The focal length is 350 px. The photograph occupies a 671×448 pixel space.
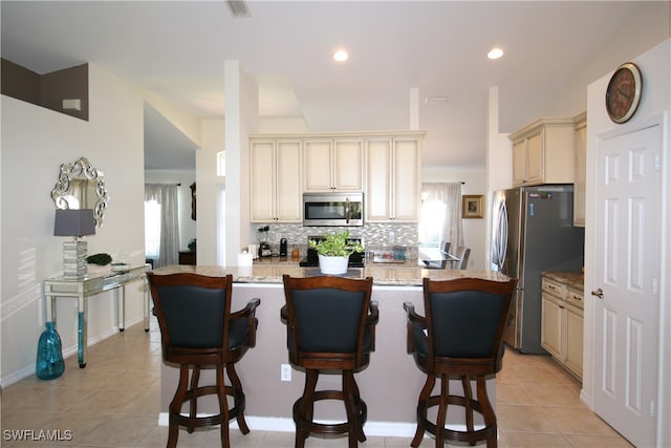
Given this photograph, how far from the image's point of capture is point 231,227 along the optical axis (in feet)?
13.3

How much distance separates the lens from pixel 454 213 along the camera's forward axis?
8.16 metres

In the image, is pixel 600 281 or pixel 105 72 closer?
pixel 600 281

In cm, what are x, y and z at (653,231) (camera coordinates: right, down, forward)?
(189, 4, 208)

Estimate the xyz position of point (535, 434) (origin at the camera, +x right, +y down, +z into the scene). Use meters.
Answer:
(1.35, 1.43, 2.37)

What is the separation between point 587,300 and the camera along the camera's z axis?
2693 mm

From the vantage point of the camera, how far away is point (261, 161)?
465cm

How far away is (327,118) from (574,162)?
3380 millimetres

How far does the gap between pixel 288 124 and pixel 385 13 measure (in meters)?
3.43

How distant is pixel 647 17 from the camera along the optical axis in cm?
312

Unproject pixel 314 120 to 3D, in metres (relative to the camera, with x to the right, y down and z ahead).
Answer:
(-0.34, -1.66, 5.57)

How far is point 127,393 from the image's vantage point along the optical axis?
2.90m

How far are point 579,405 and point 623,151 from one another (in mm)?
1940

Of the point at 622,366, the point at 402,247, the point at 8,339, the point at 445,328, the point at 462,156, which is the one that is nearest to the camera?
the point at 445,328

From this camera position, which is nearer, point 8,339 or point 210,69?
point 8,339

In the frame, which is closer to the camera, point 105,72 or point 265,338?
point 265,338

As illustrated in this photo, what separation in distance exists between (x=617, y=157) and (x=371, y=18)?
225 centimetres

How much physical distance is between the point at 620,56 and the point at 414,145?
7.14ft

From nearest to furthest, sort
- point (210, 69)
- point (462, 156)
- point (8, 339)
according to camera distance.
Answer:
1. point (8, 339)
2. point (210, 69)
3. point (462, 156)

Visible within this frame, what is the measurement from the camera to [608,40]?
3.59 m

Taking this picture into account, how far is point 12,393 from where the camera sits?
2.88 metres

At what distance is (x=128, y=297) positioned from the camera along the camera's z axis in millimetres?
4609

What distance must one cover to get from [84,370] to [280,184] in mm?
2889
